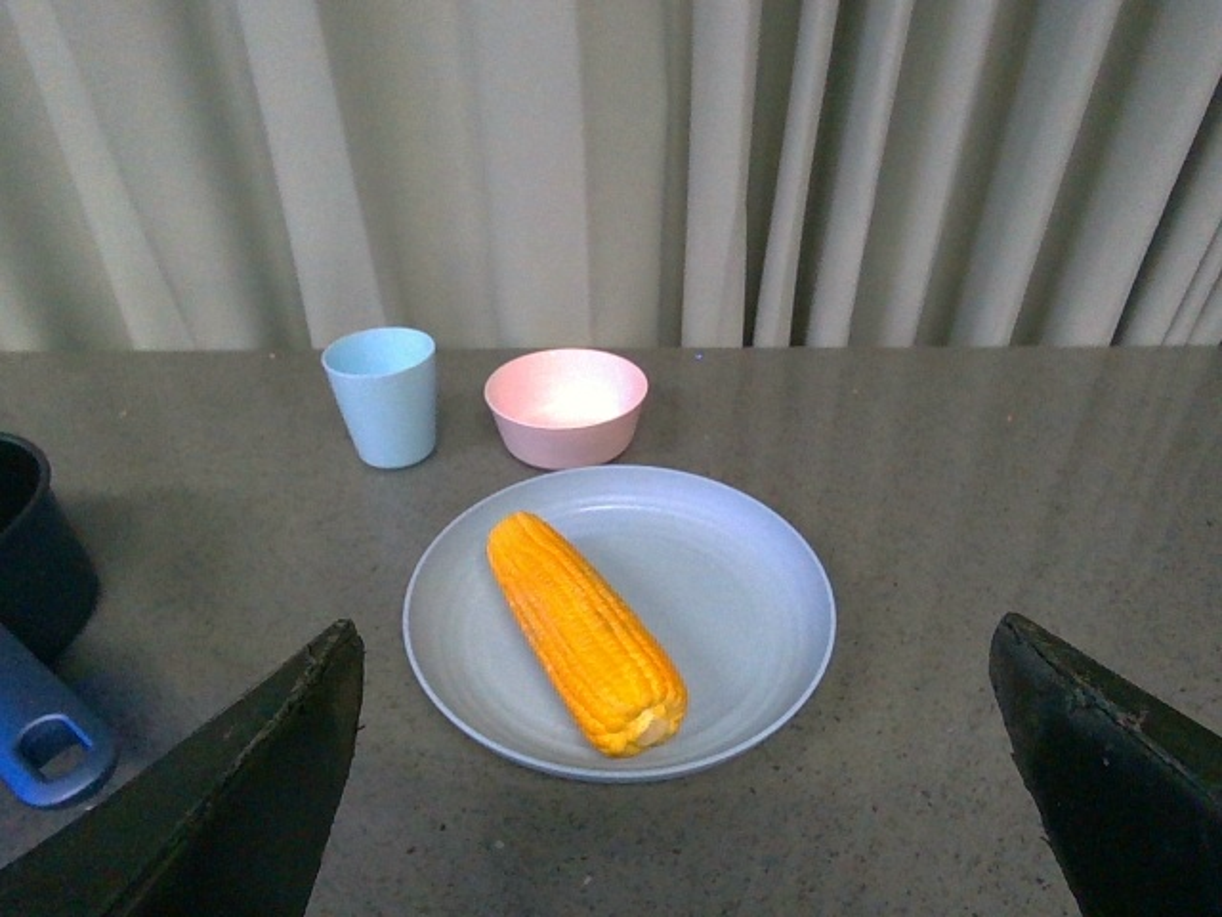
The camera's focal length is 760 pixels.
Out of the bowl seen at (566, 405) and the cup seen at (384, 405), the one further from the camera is the bowl.
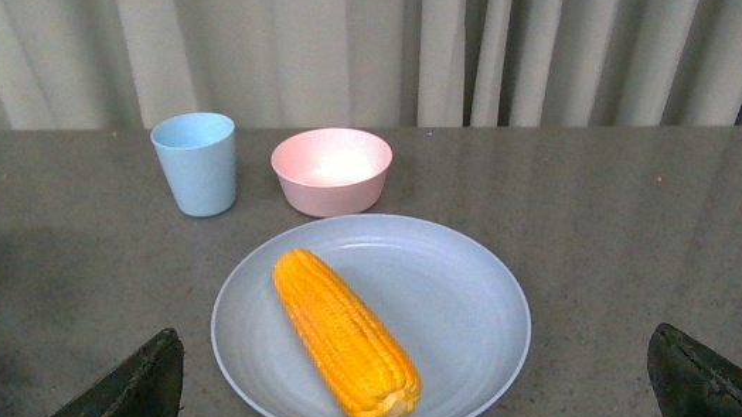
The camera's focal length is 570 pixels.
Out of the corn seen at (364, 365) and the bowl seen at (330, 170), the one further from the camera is the bowl.
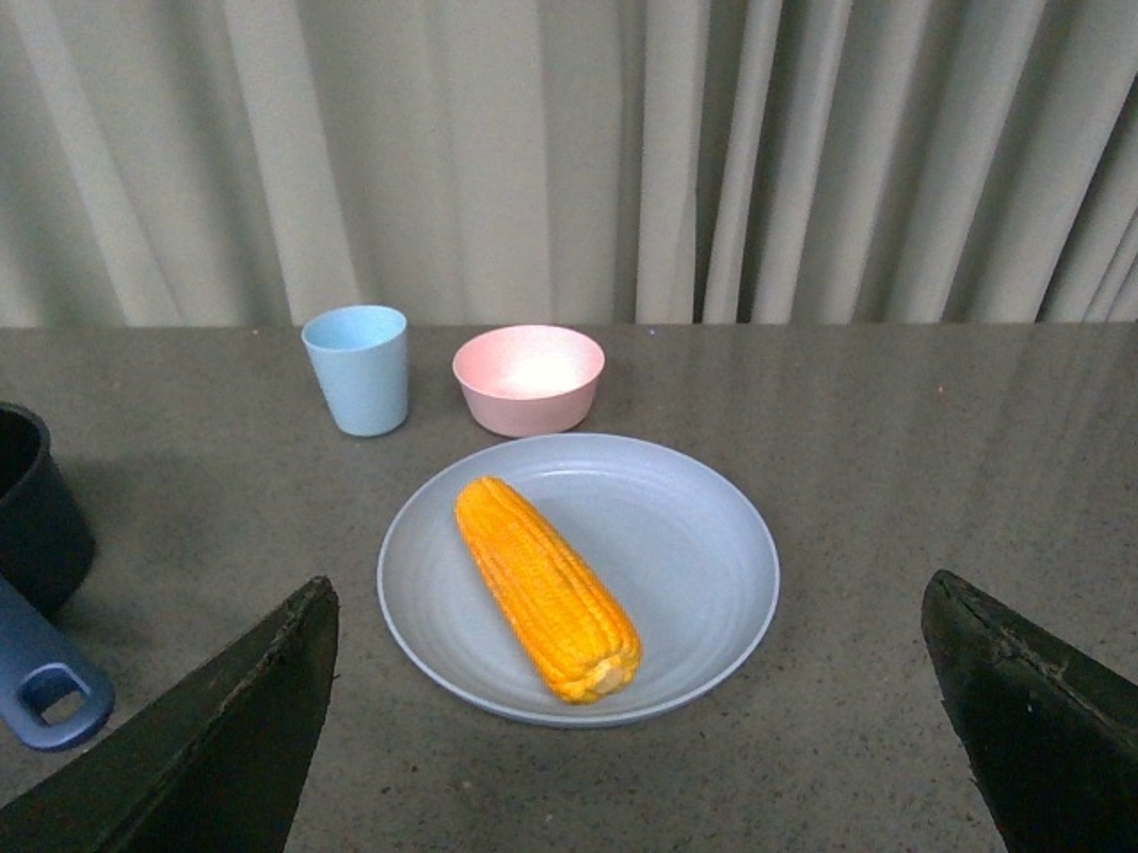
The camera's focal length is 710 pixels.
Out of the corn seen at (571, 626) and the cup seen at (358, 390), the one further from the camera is the cup.
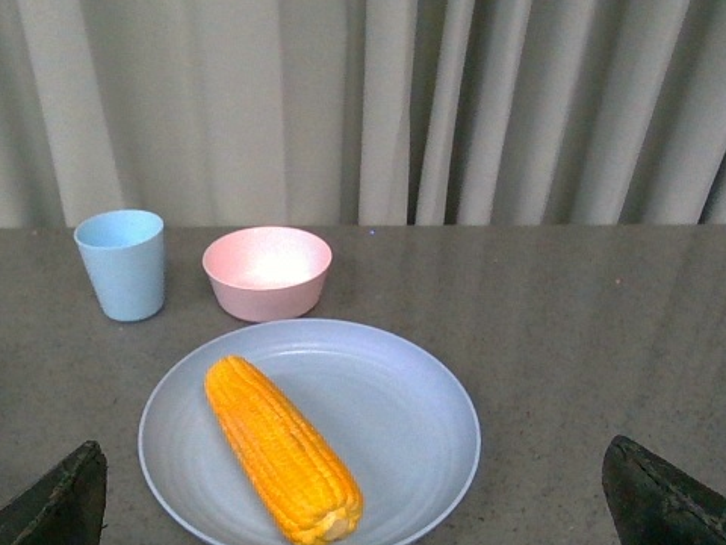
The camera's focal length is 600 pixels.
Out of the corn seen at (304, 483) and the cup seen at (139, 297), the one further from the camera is the cup.
